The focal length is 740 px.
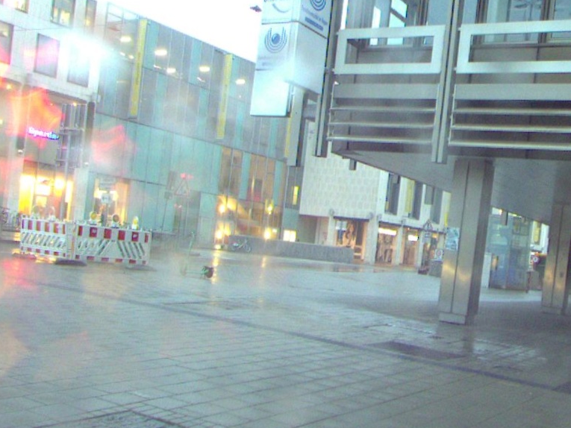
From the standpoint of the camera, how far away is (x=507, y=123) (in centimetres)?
1316

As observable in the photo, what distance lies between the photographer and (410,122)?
14252 millimetres

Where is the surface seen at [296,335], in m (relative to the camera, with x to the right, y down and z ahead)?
(0.18, 1.66, 10.42)

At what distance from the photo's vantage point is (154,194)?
2593 cm

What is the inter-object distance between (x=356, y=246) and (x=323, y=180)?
7707 mm

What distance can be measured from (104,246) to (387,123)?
994cm

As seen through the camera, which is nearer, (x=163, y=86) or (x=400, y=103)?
(x=400, y=103)

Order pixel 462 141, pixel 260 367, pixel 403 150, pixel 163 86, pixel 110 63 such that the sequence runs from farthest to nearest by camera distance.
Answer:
pixel 163 86 > pixel 110 63 > pixel 403 150 > pixel 462 141 > pixel 260 367

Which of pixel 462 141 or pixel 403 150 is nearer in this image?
pixel 462 141

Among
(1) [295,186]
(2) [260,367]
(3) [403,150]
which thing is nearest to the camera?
(2) [260,367]

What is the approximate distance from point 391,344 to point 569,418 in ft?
13.4

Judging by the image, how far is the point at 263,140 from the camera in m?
75.5

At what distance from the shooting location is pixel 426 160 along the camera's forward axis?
14931mm

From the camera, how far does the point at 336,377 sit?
751 centimetres

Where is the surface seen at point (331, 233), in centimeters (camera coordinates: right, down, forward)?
(495, 198, 7778)

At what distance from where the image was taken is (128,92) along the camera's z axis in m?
62.4

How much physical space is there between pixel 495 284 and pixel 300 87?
3146cm

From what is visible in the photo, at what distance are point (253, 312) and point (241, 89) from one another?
61.1m

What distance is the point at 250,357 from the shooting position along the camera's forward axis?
8.28m

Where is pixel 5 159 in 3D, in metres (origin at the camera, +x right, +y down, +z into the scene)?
(-19.33, -3.55, 54.55)

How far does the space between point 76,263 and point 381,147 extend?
9.28 meters

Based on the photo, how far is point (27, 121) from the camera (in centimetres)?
5195

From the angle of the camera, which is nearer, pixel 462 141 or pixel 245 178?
pixel 462 141
